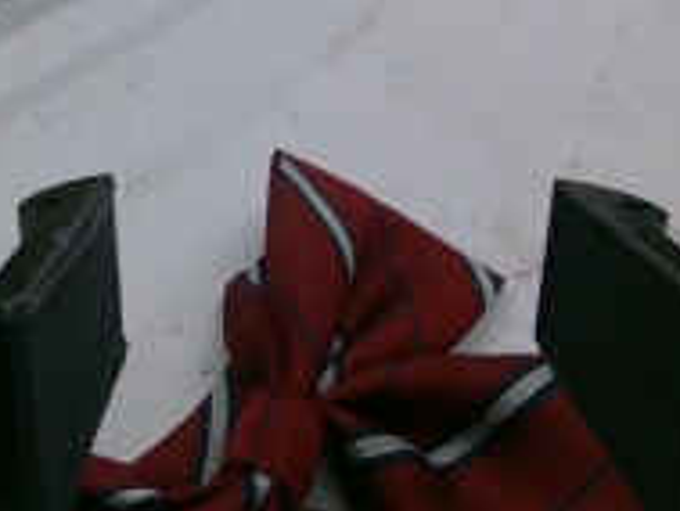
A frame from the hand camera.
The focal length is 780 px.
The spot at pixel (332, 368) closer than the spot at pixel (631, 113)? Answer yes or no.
yes
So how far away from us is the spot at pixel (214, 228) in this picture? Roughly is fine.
0.19 m
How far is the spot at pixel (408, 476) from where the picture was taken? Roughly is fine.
0.14 m
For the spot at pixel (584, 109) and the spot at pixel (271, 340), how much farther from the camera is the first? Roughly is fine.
0.08 m
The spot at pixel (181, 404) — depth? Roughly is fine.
0.15 m
